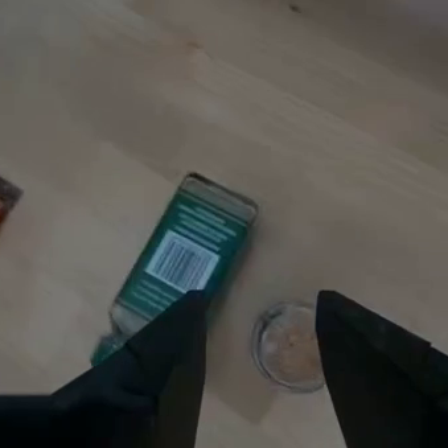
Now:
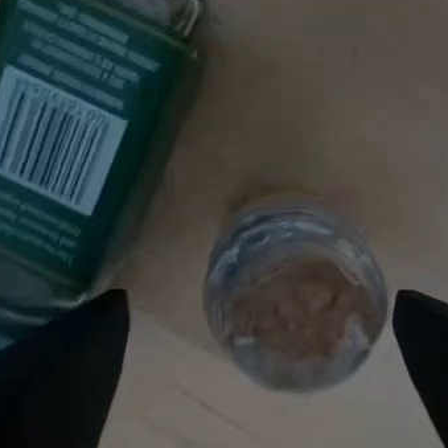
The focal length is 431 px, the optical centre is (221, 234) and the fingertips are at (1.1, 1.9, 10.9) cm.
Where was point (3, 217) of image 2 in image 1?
[152, 298]
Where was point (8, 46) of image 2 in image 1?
[170, 222]
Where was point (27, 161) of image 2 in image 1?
[169, 272]
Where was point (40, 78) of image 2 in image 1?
[182, 236]
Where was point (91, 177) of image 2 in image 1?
[200, 280]
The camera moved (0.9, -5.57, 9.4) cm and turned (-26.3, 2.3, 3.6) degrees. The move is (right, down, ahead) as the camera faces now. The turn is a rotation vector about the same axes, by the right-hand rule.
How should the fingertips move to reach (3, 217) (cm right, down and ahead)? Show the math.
Match in image 1: (152, 298)
Lens distortion: small
With the camera's turn undone = (152, 298) rotated by (26.3, -2.3, -3.6) degrees = (129, 100)
Parallax in x = 129 - 3 = 126 px
Pixels from centre = 129 - 221 = -92 px
Depth = (focal length * move right - pixels from centre * move ahead) / parallax = (431 * 0.9 - (-92) * 9.4) / 126 = (387.9 - (-864.8)) / 126 = 1252.7 / 126 = 9.9 cm
Right of the camera = (x - centre x) * depth / focal length = (3 - 221) * 9.9 / 431 = -5.0 cm
Down from the camera = (y - centre y) * depth / focal length = (217 - 234) * 9.9 / 431 = -0.4 cm
From the fingertips = (right, down, depth) - fingertips = (-5.0, -0.4, 9.9) - (1.1, 1.9, 10.9) = (-6.1, -2.3, -1.0) cm
Would closing now pinch that exact spot? no
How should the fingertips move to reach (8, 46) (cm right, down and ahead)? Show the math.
Match in image 1: (170, 222)
Lens distortion: small
With the camera's turn undone = (170, 222) rotated by (26.3, -2.3, -3.6) degrees = (137, 10)
Parallax in x = 137 - 8 = 129 px
Pixels from centre = 137 - 221 = -84 px
Depth = (focal length * move right - pixels from centre * move ahead) / parallax = (431 * 0.9 - (-84) * 9.4) / 129 = (387.9 - (-789.6)) / 129 = 1177.5 / 129 = 9.1 cm
Right of the camera = (x - centre x) * depth / focal length = (8 - 221) * 9.1 / 431 = -4.5 cm
Down from the camera = (y - centre y) * depth / focal length = (46 - 234) * 9.1 / 431 = -4.0 cm
From the fingertips = (right, down, depth) - fingertips = (-4.5, -4.0, 9.1) - (1.1, 1.9, 10.9) = (-5.6, -5.9, -1.8) cm
Would closing now pinch that exact spot? no
